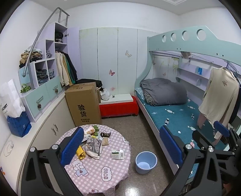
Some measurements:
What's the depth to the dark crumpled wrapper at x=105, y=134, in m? 0.641 meters
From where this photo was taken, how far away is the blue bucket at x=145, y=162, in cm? 102.0 centimeters
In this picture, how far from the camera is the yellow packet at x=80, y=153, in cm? 45.7 centimeters
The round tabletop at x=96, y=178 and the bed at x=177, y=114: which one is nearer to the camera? the round tabletop
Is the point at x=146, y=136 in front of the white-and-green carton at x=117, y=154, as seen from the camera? no
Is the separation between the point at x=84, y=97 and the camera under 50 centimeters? no
